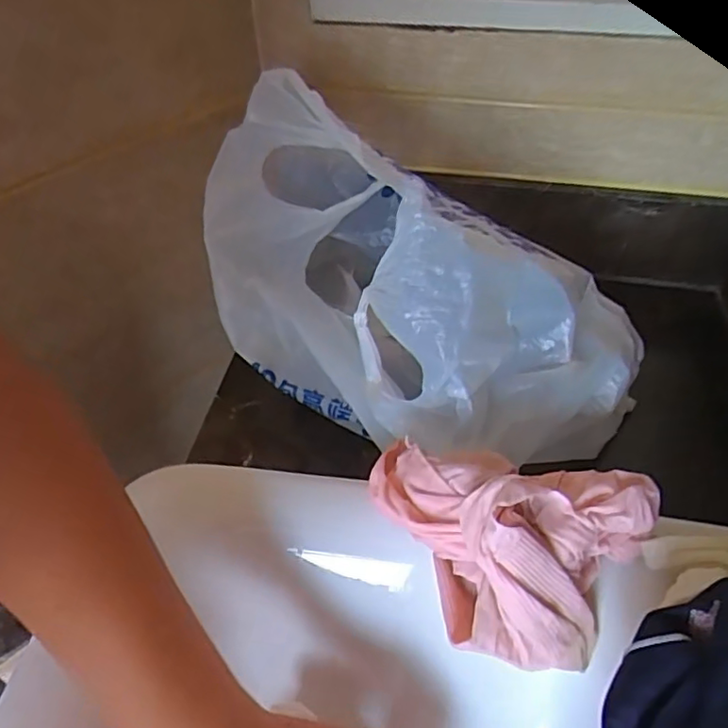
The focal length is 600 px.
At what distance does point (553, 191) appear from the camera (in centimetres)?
62.7

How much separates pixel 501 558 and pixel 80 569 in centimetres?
18.7

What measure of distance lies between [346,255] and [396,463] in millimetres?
334

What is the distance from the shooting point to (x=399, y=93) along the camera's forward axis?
615mm

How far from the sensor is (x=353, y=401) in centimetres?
45.4

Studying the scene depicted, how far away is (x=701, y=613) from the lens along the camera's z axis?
248 millimetres

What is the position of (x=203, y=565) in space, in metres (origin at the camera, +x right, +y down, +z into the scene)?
(-0.098, 0.122, 0.368)

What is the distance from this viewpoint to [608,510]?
0.306 meters

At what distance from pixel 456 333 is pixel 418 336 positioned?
24 mm

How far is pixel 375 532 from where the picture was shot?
0.375 metres

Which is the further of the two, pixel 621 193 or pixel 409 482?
pixel 621 193

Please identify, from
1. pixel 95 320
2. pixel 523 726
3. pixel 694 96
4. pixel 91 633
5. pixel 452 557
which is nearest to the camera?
pixel 91 633

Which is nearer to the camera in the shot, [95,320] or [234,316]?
[234,316]

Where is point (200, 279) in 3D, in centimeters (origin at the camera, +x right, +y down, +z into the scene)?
(-17.5, -9.0, 64.5)

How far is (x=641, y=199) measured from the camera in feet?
2.008

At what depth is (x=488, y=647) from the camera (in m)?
0.292

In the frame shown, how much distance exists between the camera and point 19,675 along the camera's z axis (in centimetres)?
36.3

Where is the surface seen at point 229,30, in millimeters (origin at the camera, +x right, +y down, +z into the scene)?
(-148, -367, 665)

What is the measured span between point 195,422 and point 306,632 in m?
0.434

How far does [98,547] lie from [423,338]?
204 millimetres

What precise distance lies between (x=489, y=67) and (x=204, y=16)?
1.167 feet

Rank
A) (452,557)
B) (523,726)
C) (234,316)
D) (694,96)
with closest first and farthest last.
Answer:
(452,557) → (523,726) → (234,316) → (694,96)

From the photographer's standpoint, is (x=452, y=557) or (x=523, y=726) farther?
(x=523, y=726)
